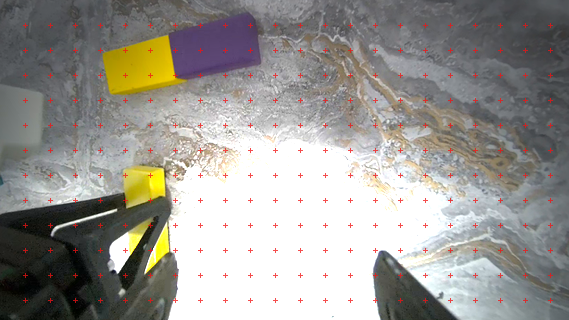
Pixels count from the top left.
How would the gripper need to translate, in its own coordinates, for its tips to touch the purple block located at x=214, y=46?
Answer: 4.4cm to the left / 6.5cm up / 10.4cm forward.
